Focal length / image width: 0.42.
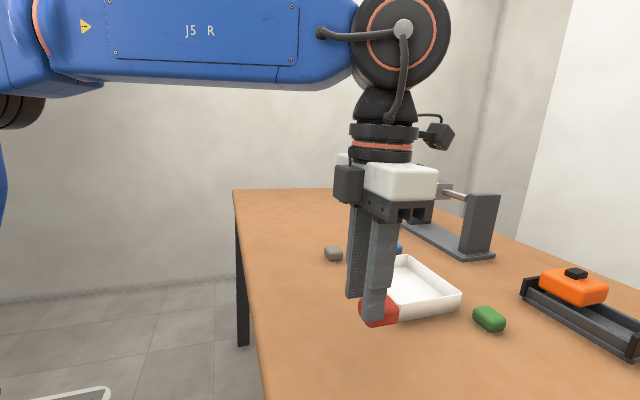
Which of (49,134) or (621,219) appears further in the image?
(49,134)

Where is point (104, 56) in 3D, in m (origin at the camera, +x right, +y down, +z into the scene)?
(-0.203, -0.135, 0.268)

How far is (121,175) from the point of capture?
167.9 centimetres

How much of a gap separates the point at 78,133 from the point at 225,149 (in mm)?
768

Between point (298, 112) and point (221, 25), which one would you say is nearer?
point (221, 25)

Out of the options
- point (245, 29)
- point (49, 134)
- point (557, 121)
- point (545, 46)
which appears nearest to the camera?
point (245, 29)

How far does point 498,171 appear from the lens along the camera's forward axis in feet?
7.460

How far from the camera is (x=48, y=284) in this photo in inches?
67.00

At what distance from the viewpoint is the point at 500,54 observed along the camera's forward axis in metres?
2.231

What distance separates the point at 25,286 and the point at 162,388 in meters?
1.201

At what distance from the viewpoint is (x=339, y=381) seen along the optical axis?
34.4 cm

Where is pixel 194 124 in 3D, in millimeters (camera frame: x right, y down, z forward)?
(-764, -460, 1733)

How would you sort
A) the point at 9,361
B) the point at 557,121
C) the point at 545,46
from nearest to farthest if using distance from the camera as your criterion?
the point at 9,361, the point at 557,121, the point at 545,46

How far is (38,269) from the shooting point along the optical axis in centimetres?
166.6

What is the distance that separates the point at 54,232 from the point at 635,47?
125.41 inches

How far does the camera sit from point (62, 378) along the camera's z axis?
120.8 centimetres

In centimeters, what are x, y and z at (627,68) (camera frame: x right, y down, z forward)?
(149.6, -64.0, 138.5)

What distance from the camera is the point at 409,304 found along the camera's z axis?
0.450m

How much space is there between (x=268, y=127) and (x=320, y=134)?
1.200ft

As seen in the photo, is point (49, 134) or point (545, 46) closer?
point (49, 134)

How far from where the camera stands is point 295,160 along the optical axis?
1.992m

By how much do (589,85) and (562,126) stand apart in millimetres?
229

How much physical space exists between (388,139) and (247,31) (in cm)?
15.8
